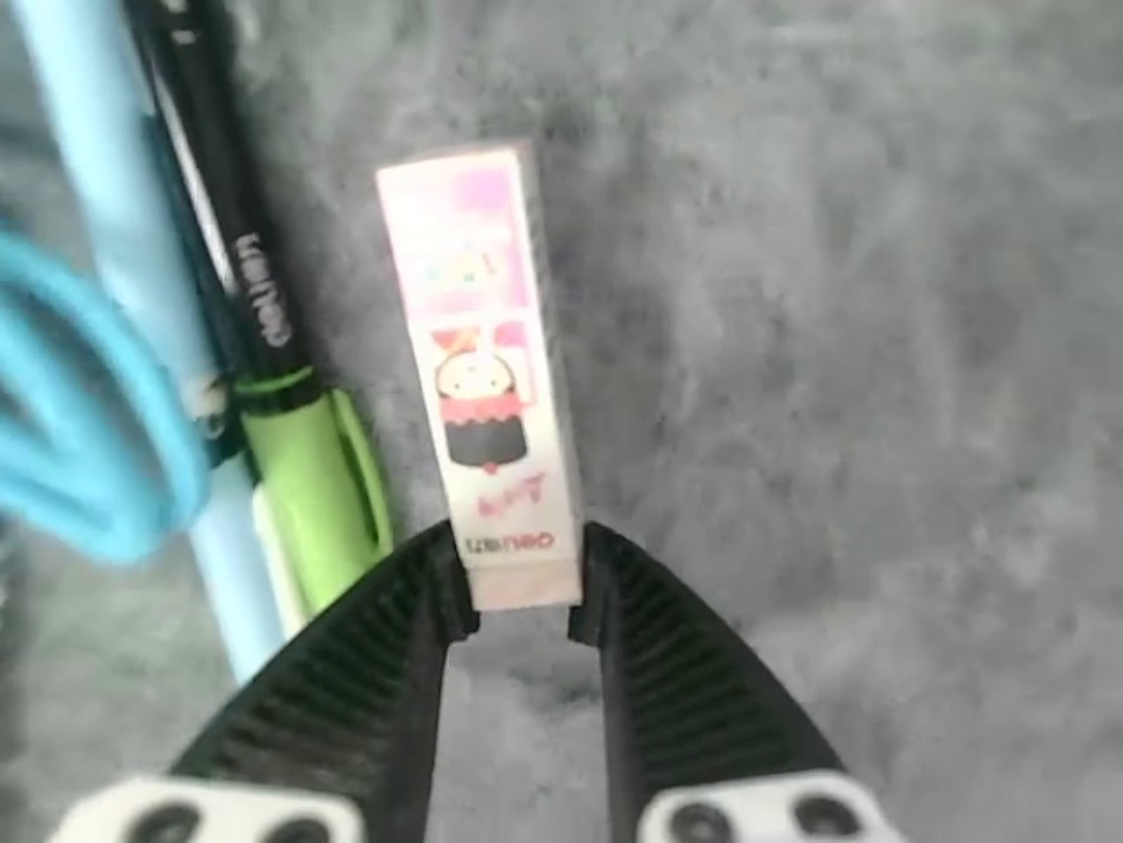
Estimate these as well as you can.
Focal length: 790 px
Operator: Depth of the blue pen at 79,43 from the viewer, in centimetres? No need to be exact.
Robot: 9 centimetres.
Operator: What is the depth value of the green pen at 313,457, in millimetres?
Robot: 115 millimetres.
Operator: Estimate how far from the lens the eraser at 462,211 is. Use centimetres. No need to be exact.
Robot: 9 centimetres.
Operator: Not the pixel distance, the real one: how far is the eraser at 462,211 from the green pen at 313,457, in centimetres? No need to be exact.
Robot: 5 centimetres.
